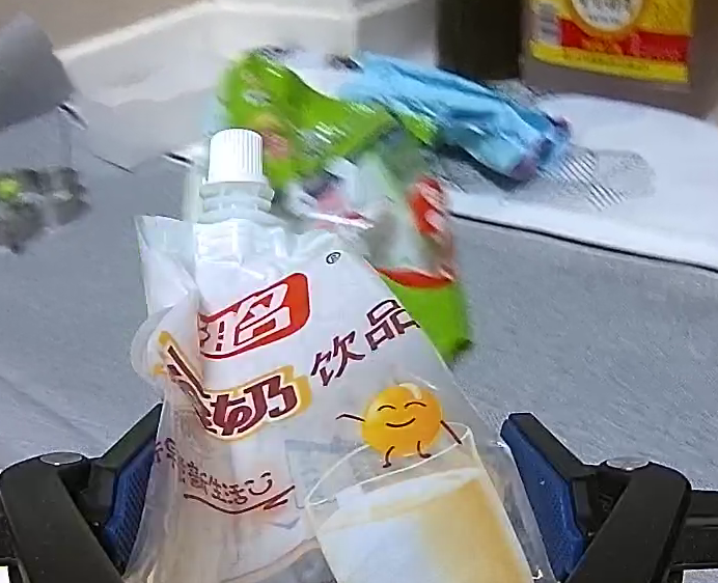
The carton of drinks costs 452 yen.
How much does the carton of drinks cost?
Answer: 452 yen
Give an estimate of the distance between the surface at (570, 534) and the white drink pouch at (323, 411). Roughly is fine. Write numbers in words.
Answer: five centimetres
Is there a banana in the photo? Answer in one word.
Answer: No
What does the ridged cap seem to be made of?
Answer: White plastic
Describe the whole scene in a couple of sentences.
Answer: A white pouch with a screw cap and Chinese lettering is between two black and blue gripper jaws, above a grey surface. Behind it are blurry green and light blue crumpled items, and part of a brown container with a yellow and red label is at the top right.
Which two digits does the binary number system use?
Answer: 0 and 1
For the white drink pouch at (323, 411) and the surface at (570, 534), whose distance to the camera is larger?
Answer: the white drink pouch at (323, 411)
